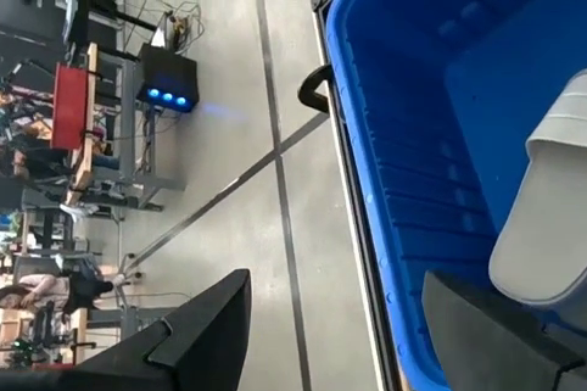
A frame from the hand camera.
1. Is the gripper to the left of the light grey slide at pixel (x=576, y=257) in the image?
Yes.
2. Does the TCP fall short of the light grey slide after 81 mm along its heading?
Yes.
